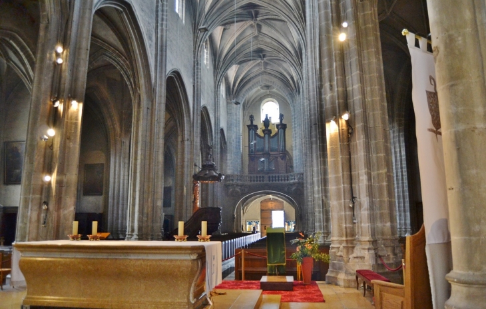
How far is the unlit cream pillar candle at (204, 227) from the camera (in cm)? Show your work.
Edges: (204, 220), (204, 236)
Real span ≈ 20.8 cm
Span in pixels = 236 - 220 = 16 px
Focal length ≈ 400 px
Distance = focal length × real span / span in pixels = 400 × 20.8 / 16 = 520.0 cm
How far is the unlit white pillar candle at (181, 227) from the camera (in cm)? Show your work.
Edges: (181, 220), (181, 236)
Real span ≈ 21.3 cm
Span in pixels = 236 - 220 = 16 px
Distance = focal length × real span / span in pixels = 400 × 21.3 / 16 = 532.5 cm
